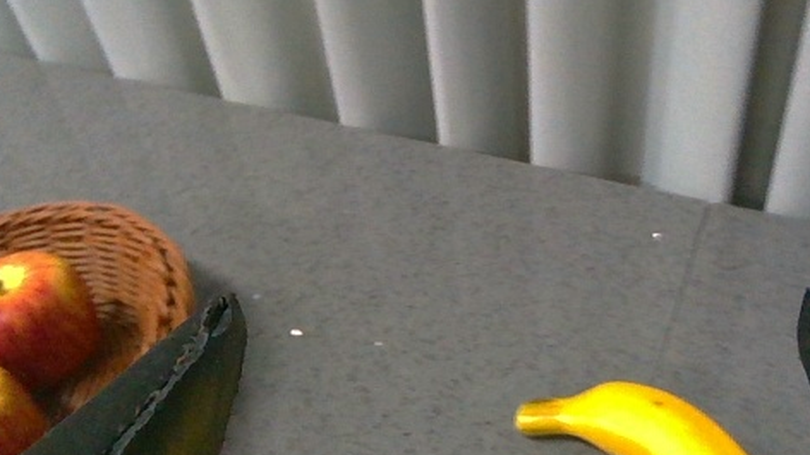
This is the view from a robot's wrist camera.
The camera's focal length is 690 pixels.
[request] To line up sideways with the apple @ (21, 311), should the gripper move to the left or to the right?
[A] left
[B] right
[reply] [A]
[request] Can you tell me whether moving the gripper 36 cm forward would bring its fingertips beyond the apple?
[A] Yes
[B] No
[reply] [A]
[request] How should the gripper move laterally to line up with the banana basket @ (131, 268): to the right or to the left?
[A] left
[B] right
[reply] [A]
[request] Would advancing the gripper 10 cm along its pointing direction leave the fingertips short of the point level with the banana basket @ (131, 268)?
[A] No
[B] Yes
[reply] [B]
